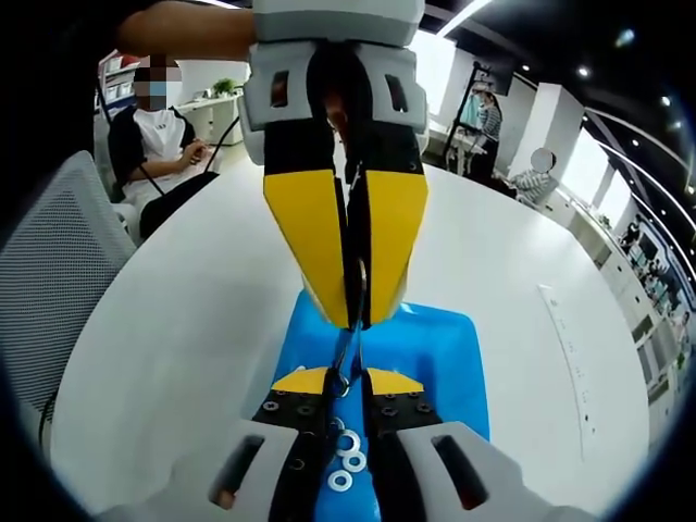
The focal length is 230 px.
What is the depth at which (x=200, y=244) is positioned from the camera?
0.724 ft

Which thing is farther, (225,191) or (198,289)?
(225,191)

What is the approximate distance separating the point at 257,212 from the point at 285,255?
3.63 inches

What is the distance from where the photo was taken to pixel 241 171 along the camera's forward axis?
0.369 meters

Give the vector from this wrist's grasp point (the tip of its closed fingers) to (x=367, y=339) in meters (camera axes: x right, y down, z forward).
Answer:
(0.009, -0.006, 0.041)

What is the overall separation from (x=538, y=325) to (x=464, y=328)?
0.630 ft

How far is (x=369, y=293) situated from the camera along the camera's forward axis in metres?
0.068

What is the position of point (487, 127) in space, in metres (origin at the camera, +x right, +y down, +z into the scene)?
(1.137, -1.137, 1.385)

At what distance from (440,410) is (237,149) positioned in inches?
127.77

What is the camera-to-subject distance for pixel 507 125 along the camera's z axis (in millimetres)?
2702

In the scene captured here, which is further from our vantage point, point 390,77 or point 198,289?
point 198,289

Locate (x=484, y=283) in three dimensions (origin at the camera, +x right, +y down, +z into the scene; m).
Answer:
(0.175, 0.022, 0.262)

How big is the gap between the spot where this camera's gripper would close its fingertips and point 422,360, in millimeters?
71

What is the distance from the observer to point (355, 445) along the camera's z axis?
113mm

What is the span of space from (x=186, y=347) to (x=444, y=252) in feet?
1.012

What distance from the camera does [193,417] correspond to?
0.341ft

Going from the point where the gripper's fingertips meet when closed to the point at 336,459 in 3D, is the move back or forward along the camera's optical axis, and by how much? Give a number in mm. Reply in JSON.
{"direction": "back", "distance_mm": 19}

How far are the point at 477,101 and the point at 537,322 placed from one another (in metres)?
1.755

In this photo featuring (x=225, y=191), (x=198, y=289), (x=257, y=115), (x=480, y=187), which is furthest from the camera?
(x=480, y=187)

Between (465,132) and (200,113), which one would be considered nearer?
(465,132)

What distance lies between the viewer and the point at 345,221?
69 millimetres

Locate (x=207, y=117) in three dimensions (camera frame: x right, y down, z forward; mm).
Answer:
(-2017, -2100, 2290)

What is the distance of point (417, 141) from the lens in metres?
0.072

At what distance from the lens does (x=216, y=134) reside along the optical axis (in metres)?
2.494

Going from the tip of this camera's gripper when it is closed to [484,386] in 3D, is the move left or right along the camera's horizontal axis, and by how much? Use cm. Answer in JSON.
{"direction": "right", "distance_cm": 7.8}

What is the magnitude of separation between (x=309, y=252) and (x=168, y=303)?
0.611 ft

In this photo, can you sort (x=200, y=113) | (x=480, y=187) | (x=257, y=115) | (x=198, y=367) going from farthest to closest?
(x=200, y=113) → (x=480, y=187) → (x=198, y=367) → (x=257, y=115)
